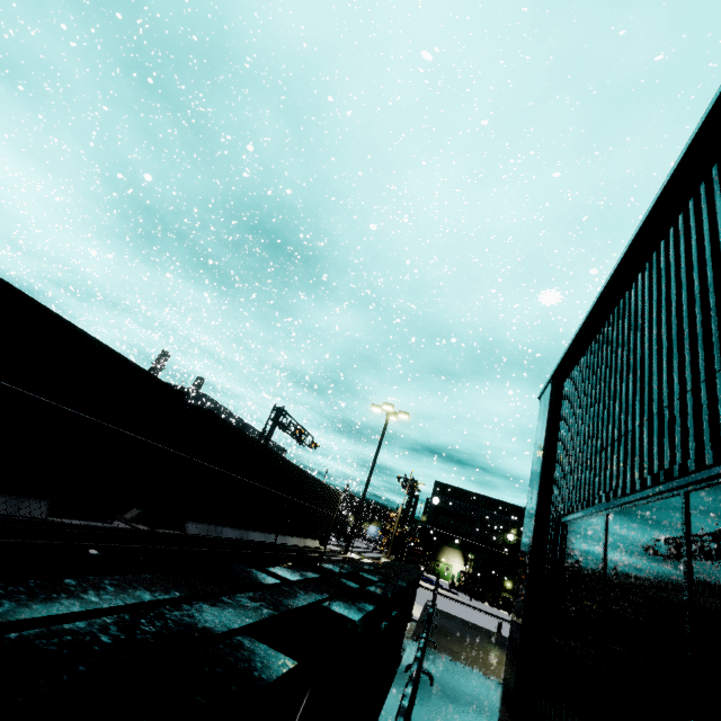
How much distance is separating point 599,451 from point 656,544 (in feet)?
4.69

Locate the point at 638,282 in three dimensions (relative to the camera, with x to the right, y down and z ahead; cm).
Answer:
(321, -91, 417)

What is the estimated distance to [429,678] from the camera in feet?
14.8

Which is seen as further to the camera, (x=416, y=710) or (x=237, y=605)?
(x=416, y=710)

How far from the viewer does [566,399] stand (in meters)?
6.36

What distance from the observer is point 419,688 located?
425 centimetres

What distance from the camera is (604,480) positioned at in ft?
12.9

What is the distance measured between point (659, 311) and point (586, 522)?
2.74 metres

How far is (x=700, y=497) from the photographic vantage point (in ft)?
8.32

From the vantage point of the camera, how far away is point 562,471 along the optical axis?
18.4 ft

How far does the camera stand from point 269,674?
4.11ft

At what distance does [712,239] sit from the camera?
2824mm

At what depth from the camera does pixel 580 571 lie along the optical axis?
4395 mm

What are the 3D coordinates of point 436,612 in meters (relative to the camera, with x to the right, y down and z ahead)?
(2.07, 6.85, 9.81)

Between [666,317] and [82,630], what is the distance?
444cm

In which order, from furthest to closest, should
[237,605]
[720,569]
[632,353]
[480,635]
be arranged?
[480,635] > [632,353] > [720,569] > [237,605]

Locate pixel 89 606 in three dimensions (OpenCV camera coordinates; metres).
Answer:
(-0.94, 0.86, 1.25)

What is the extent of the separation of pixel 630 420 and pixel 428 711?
11.9 ft

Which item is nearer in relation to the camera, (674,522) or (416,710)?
(674,522)

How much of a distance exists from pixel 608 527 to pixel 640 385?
1.59m

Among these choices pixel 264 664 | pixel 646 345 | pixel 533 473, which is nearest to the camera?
pixel 264 664

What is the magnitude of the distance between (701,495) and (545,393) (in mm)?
4818

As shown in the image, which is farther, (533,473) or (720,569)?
(533,473)
